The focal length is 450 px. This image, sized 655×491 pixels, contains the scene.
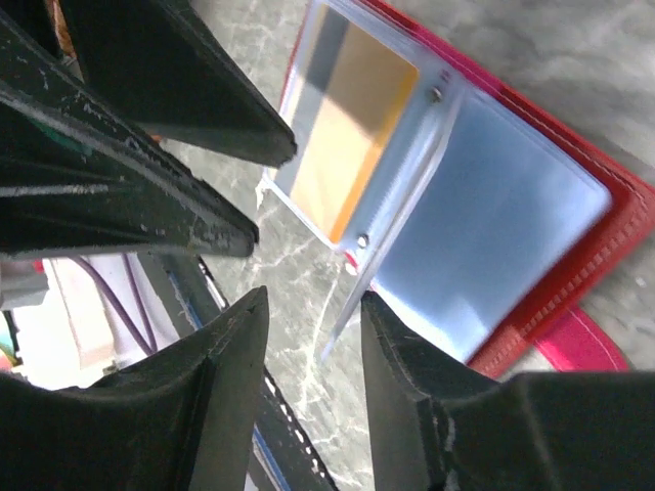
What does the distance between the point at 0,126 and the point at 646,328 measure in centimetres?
17.6

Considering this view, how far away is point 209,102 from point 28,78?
0.213ft

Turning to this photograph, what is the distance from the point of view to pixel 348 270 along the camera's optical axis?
0.728 ft

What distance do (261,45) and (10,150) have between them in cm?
16.1

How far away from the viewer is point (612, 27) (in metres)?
0.11

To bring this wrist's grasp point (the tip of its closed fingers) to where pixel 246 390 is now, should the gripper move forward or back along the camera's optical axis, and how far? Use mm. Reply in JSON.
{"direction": "back", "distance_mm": 40}

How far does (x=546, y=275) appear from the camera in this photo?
0.14m

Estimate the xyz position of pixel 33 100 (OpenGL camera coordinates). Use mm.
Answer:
(-60, 29, -89)

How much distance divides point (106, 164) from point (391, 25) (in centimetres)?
10.6

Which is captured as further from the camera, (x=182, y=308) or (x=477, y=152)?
(x=182, y=308)

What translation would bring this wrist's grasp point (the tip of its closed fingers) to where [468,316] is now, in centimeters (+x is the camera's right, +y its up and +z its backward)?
(5.5, -0.7, -0.9)

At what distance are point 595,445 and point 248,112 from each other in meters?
0.14

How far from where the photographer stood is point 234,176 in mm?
297

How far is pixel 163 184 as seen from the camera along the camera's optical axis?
0.11 m

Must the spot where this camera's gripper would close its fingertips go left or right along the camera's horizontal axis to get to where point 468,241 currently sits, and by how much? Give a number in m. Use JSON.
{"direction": "right", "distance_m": 0.054}

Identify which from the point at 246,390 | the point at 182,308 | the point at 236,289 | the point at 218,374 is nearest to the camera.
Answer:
the point at 218,374

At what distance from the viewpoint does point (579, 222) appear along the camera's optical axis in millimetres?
122

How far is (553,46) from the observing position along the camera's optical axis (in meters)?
0.13

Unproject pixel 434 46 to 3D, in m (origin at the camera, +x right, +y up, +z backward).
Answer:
(0.037, 0.069, -0.153)

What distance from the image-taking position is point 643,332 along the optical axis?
123 mm

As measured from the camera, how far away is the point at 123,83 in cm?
14.9

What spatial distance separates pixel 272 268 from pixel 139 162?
181 mm

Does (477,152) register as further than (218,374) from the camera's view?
Yes

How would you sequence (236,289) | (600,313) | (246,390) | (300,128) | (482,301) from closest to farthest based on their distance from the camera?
(246,390), (600,313), (482,301), (300,128), (236,289)

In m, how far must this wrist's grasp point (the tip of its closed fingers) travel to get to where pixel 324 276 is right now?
0.09

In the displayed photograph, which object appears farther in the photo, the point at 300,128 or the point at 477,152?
the point at 300,128

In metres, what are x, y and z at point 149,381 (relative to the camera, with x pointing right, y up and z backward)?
(-0.029, -0.022, -0.073)
